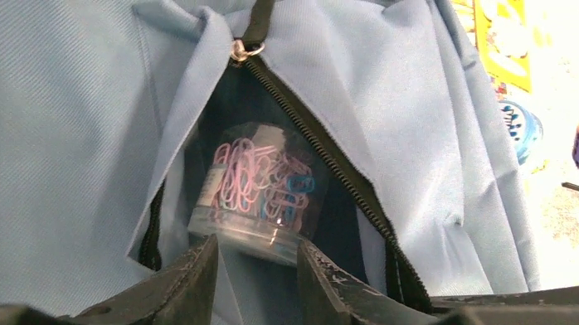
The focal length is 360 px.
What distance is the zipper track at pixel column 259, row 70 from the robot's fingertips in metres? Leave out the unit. 0.076
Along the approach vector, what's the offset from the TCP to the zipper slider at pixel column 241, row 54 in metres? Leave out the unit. 0.068
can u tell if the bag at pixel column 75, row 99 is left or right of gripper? left
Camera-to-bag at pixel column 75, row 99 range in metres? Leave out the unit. 0.155
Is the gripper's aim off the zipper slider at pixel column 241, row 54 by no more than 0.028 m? No
